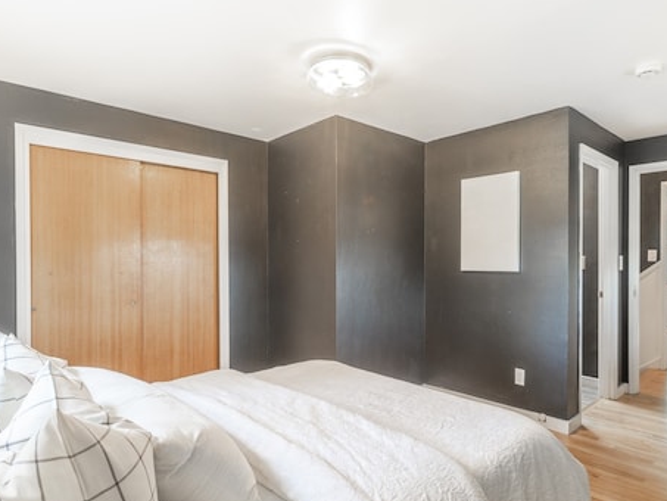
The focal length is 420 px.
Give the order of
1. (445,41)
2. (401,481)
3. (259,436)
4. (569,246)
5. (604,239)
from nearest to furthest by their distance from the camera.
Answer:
1. (401,481)
2. (259,436)
3. (445,41)
4. (569,246)
5. (604,239)

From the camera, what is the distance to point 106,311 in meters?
3.15

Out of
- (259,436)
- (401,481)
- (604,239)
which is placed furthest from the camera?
(604,239)

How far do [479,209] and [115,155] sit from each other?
8.99ft

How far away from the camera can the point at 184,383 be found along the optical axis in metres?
2.04

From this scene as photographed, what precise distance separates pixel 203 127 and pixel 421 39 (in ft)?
6.95

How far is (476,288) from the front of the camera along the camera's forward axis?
340 centimetres

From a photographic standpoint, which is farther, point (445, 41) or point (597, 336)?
point (597, 336)

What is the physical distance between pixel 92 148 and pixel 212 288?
1297mm

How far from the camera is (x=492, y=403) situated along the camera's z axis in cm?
325

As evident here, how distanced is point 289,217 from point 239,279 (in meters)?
0.69

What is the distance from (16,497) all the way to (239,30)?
1999 mm

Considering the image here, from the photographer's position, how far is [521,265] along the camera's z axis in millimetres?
3078

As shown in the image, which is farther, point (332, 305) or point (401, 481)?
point (332, 305)

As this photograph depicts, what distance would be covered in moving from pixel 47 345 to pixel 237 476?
243 cm

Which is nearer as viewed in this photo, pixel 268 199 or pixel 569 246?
pixel 569 246

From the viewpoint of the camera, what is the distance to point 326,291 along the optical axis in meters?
3.29

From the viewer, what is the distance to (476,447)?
1275 millimetres

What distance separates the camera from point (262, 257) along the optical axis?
392cm

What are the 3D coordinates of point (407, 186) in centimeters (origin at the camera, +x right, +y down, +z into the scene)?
(67, -56, 374)

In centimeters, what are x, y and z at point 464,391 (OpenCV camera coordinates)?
(112, 120, 345)

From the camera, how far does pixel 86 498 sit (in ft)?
2.60

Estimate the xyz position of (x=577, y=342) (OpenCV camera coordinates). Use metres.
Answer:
(1.79, 0.67, 2.88)
